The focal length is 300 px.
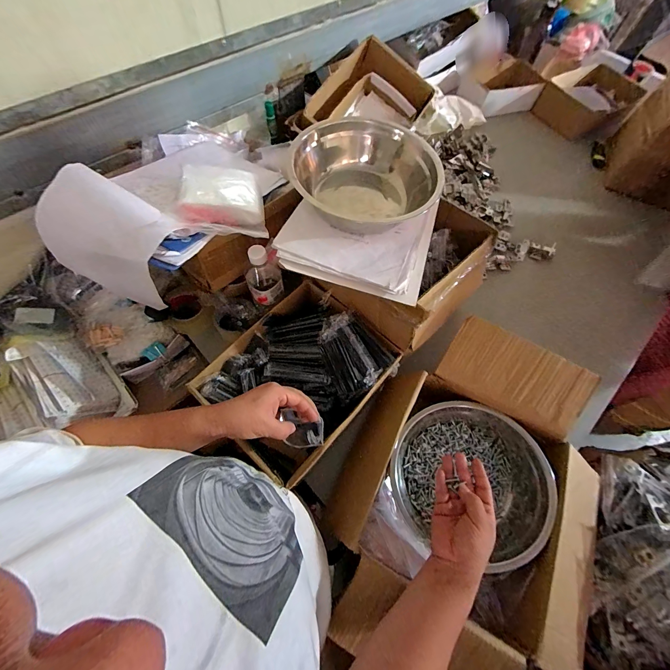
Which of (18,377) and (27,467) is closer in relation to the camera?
(27,467)

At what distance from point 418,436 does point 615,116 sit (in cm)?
132.4

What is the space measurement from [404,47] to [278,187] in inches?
32.51

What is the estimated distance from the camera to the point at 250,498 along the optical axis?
1.133 feet

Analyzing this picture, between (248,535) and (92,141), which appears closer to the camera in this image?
(248,535)

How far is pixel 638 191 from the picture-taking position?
93.7 cm

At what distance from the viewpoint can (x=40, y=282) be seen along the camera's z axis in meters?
0.623

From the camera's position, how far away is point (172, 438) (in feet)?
1.196

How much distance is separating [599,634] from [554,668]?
15.8 cm

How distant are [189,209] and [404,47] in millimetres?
1015

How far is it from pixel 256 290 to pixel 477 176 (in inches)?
30.32

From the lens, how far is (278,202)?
0.560 metres

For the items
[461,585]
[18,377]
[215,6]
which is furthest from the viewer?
[18,377]

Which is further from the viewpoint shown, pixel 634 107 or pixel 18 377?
pixel 634 107

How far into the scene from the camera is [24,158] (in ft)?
1.614

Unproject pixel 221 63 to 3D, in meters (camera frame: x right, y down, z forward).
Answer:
(-0.218, -0.523, 0.582)

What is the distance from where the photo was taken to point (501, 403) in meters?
0.526

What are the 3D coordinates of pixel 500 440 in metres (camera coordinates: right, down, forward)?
(0.313, 0.200, 0.572)

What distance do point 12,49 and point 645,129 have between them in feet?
4.930

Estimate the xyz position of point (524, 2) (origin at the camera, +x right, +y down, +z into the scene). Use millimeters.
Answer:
(811, -1426, 1293)

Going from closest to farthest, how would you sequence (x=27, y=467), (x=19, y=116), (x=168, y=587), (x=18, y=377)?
1. (x=168, y=587)
2. (x=27, y=467)
3. (x=19, y=116)
4. (x=18, y=377)

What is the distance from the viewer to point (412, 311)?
0.479 meters

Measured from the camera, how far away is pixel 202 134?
64.2cm
